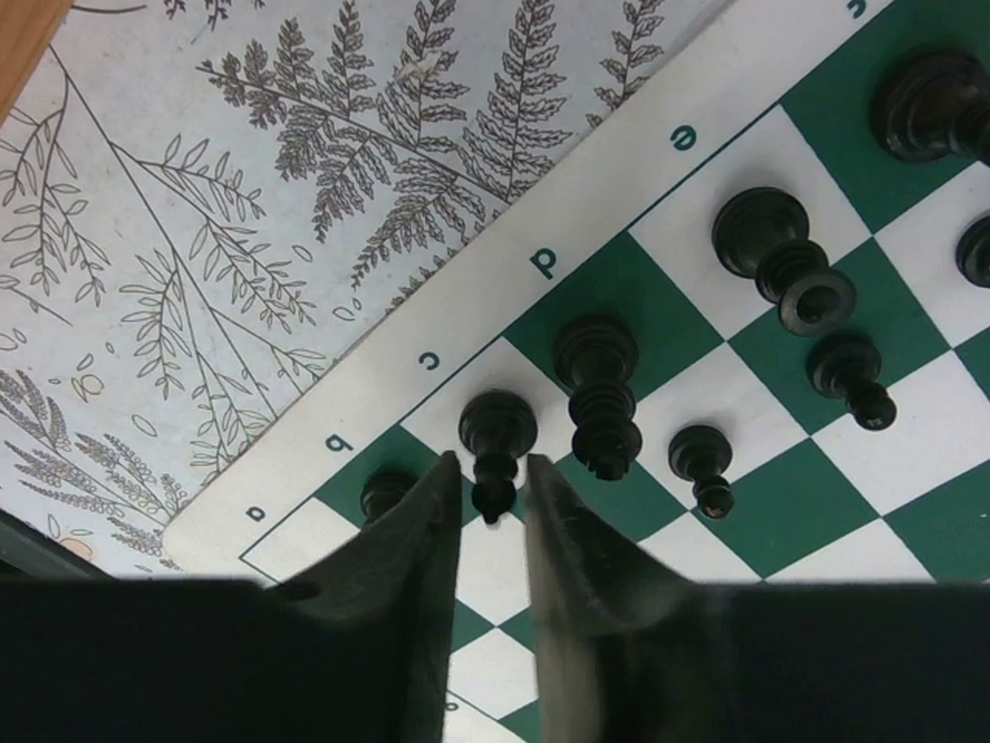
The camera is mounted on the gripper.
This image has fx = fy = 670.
**What's the horizontal offset of the board near <610, 189> from the tool tip in this view, in cm? Number only. Count right as positive.**
+2.4

**How far to go forward till I'm level with the board near <610, 189>, in cm? Number only.**
3.7

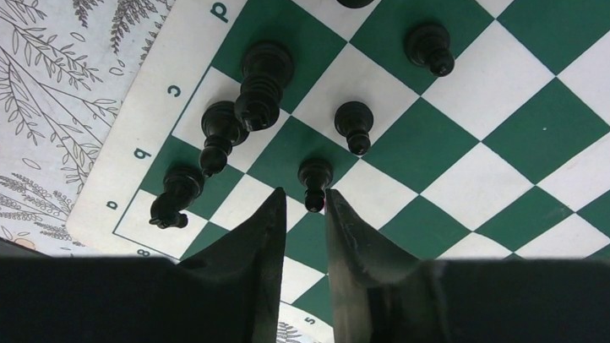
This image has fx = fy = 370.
**What's the horizontal offset of the board near <537, 124> from the tool tip in this view, in cm? Number only. Positive means right.**
+9.7

**How far to go forward till I'm level with the board near <537, 124>, in cm? Number only.**
2.4

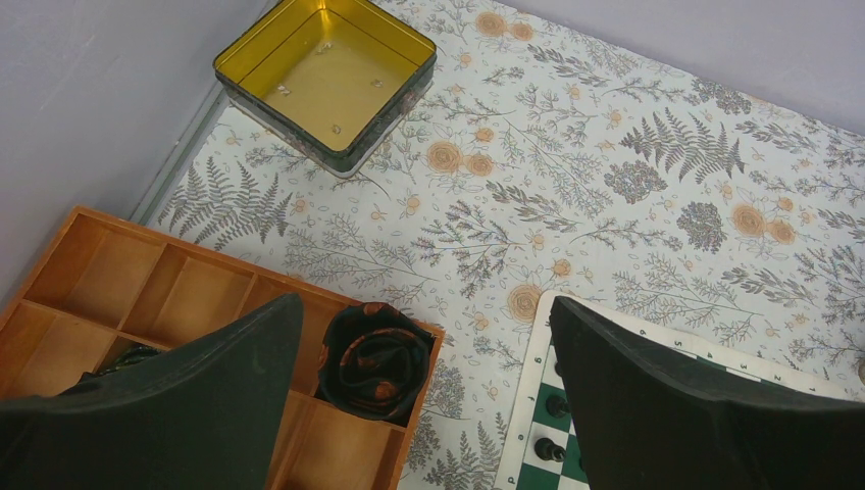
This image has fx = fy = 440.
**What's the horizontal offset of the gold tin near <326, 77> from the tool tip in this view, in cm? Number only. Use signs: + is right.**
-12.2

**How far to go forward till I'm level with the dark rolled cloth near <371, 356>, in cm? Number only.**
8.4

